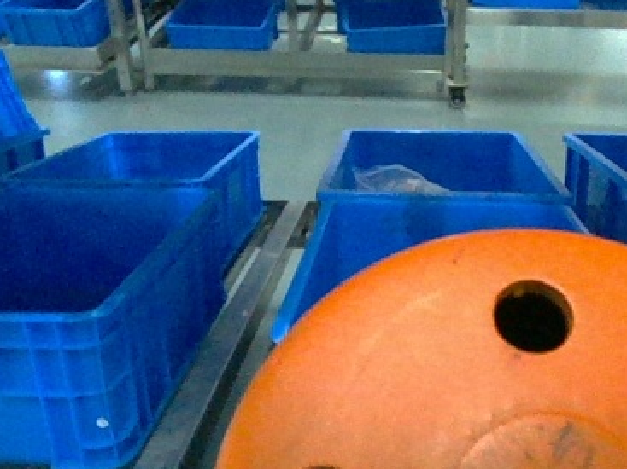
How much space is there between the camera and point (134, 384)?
25.96 inches

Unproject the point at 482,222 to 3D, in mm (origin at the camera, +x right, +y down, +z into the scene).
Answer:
(229, -16, 917)

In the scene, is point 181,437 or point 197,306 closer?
point 181,437

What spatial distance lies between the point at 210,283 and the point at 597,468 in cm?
89.4

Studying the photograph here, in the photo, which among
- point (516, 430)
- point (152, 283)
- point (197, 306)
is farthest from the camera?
point (197, 306)

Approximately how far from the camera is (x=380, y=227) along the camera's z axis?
36.73 inches

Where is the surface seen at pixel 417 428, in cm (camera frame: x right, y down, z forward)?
(1.2, 2.2, 7.5)

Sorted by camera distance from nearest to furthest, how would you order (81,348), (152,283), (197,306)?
(81,348) → (152,283) → (197,306)

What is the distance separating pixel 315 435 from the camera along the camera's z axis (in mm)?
77

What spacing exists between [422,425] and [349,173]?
1.146 metres

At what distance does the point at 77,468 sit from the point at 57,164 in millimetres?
719

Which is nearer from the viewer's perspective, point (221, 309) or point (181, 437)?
point (181, 437)

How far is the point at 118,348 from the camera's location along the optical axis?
2.074 ft

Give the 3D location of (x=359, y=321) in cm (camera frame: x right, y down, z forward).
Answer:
(0.6, 1.1, 8.4)

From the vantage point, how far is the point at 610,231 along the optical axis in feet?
3.439

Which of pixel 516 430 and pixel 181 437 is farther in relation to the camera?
pixel 181 437

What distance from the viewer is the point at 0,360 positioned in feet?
1.998

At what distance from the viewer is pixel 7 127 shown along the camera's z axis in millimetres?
1356

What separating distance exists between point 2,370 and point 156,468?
15.7cm

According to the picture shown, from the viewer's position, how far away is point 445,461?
72mm

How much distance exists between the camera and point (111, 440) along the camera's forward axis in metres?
0.636

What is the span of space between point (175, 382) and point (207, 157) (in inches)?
28.70
